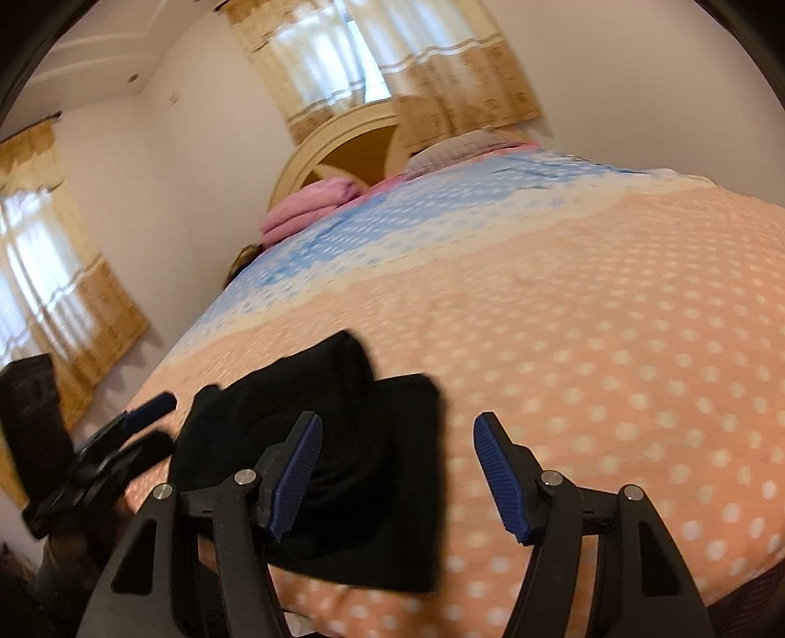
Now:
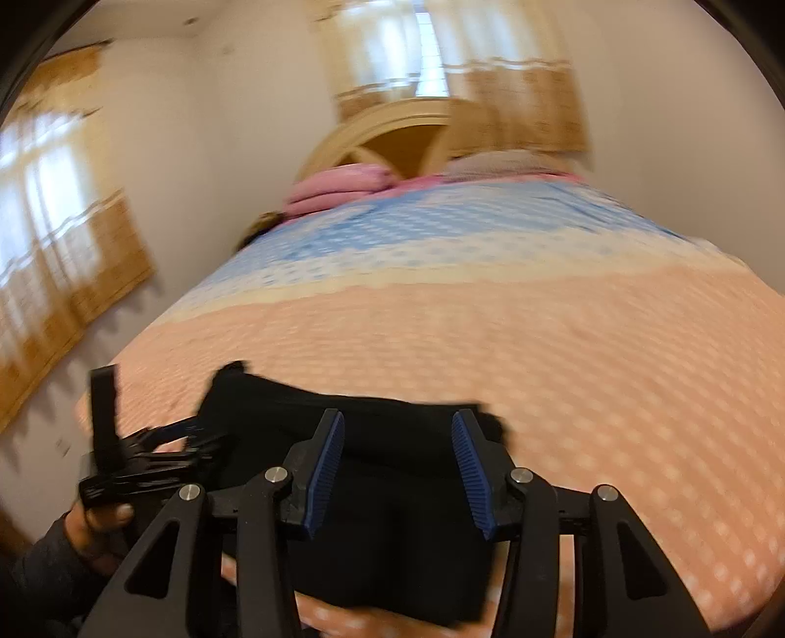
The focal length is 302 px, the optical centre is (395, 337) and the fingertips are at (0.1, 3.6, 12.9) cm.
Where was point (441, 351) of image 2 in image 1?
[389, 331]
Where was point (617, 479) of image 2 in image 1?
[571, 417]
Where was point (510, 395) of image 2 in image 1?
[451, 355]
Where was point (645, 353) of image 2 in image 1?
[593, 282]
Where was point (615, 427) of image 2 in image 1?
[562, 363]
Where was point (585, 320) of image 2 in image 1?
[530, 269]
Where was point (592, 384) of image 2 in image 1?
[535, 326]
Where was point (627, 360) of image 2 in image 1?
[574, 294]
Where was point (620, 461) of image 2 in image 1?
[570, 398]
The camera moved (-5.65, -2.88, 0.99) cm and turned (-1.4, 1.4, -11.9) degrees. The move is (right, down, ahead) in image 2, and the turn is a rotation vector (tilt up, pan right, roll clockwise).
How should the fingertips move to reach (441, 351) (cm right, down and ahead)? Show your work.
In image 1: (389, 331)
Lens distortion: small
Corrected for the turn = (389, 331) rotated by (1.4, -1.4, 11.9) degrees = (384, 322)
Shift in x = 384 − 441 = -57 px
Pixels from centre = 384 − 395 = -11 px
Depth = (focal length × move right − pixels from centre × move ahead) ÷ shift = (302 × (-5.65) − (-11) × 0.99) ÷ (-57) = (-1706.3 − (-10.89)) ÷ (-57) = -1695.41 ÷ (-57) = 29.7 cm
Right of the camera ≈ 4.7 cm
Down from the camera ≈ 1.4 cm
From the fingertips = (right, down, depth) − fingertips = (4.7, 1.4, 29.7) − (0.1, 3.6, 12.9) = (4.6, -2.2, 16.8) cm
If I closed now, would that point be between the fingertips? no
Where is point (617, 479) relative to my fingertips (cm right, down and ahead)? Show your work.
In image 1: (571, 417)
Lens distortion: too large to triangulate
Estimated depth ≈ 13.4 cm
Right of the camera ≈ 13.9 cm
Down from the camera ≈ 8.9 cm
From the fingertips = (right, down, depth) − fingertips = (13.9, 8.9, 13.4) − (0.1, 3.6, 12.9) = (13.8, 5.3, 0.5) cm
If I closed now, would that point be between the fingertips? no
